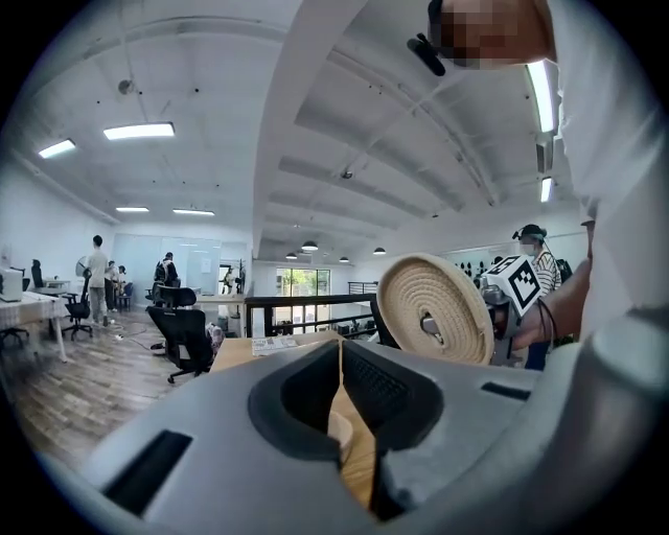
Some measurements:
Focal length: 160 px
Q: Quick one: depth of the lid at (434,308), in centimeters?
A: 17.7 cm
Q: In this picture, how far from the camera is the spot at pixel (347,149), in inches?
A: 105.5 in
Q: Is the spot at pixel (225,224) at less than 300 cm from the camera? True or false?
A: False
